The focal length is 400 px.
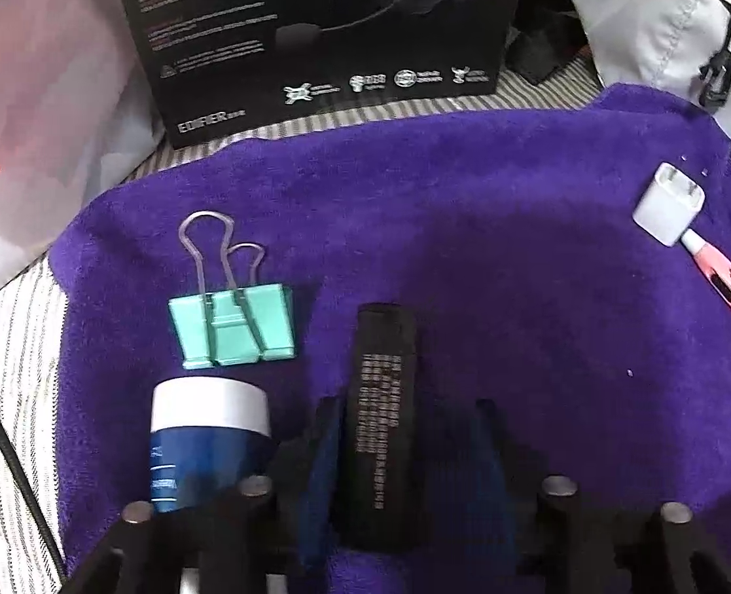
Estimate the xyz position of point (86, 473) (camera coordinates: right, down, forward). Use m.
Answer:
(-0.085, 0.051, 0.090)

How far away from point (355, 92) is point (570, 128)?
0.12m

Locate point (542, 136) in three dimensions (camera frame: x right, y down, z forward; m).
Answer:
(0.080, -0.075, 0.162)

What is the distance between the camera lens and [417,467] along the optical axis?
0.11 metres

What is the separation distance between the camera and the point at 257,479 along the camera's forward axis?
0.264 feet

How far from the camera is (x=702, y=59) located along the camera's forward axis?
132mm

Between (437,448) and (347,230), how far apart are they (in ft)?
0.30

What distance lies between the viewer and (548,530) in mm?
62

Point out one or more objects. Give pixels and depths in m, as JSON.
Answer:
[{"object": "white charger plug", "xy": [669, 204], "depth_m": 0.144}, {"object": "purple towel", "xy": [479, 220], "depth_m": 0.166}, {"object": "teal binder clip", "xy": [233, 328], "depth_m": 0.130}, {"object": "white lid", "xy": [210, 404], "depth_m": 0.097}]

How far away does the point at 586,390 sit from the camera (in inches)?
4.90

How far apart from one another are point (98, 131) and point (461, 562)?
0.25 meters

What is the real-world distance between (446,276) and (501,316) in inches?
1.04

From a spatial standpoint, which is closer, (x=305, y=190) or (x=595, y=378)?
(x=595, y=378)

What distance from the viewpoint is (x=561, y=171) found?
172 mm

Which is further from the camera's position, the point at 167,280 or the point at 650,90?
the point at 650,90

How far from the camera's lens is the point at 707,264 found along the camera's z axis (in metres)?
0.14

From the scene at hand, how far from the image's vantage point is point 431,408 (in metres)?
0.12

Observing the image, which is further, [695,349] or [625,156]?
[625,156]
